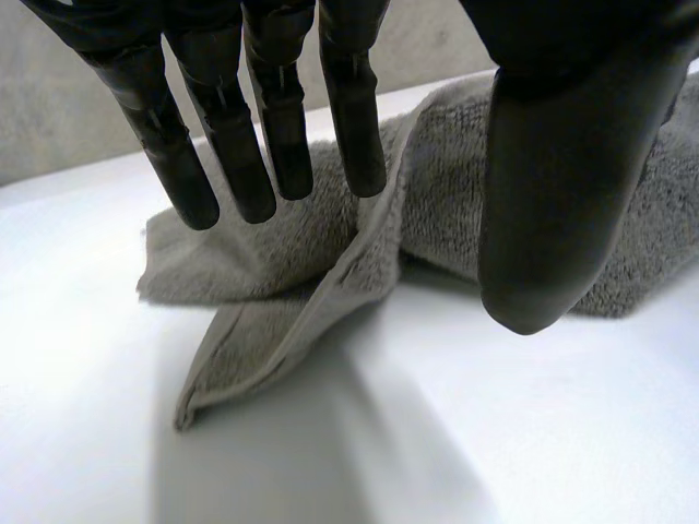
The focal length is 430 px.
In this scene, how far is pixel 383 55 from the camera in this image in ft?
2.441

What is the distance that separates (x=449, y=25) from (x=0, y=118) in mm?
725

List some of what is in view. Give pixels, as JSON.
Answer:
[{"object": "towel", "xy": [328, 262]}]

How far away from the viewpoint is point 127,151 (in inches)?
26.71

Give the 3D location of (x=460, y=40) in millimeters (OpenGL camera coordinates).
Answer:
(200, 410, -775)

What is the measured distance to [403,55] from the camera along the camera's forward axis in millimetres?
755

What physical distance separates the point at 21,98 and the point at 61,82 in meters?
0.059

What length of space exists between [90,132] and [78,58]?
103 millimetres

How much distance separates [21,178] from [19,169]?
1.3cm

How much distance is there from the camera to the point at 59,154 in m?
0.651

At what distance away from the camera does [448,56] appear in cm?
78.1

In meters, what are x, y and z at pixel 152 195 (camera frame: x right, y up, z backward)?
(-0.229, 0.081, -0.494)

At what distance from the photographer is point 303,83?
0.722 m

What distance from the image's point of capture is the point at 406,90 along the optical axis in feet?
2.519

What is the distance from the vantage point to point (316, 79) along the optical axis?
0.725m
